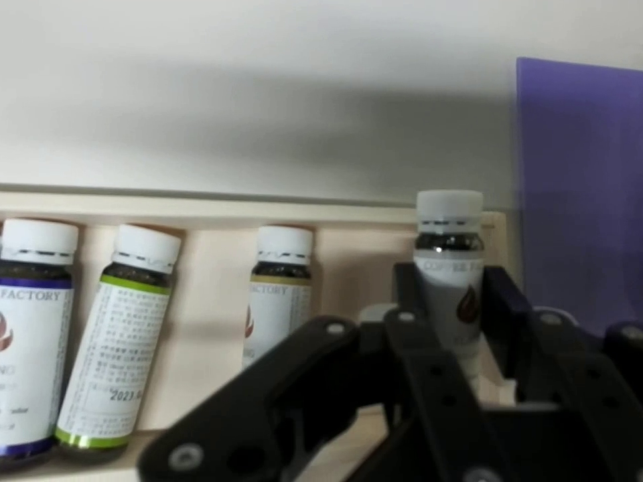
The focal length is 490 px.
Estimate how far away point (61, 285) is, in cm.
17.0
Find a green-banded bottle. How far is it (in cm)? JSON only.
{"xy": [116, 354], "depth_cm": 16.8}
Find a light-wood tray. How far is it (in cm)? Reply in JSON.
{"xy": [199, 205], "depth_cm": 19.2}
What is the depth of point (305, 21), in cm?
21.6
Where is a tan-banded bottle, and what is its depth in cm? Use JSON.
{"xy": [277, 310], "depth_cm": 18.4}
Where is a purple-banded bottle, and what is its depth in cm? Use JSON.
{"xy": [25, 347], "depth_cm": 16.2}
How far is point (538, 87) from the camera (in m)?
0.25
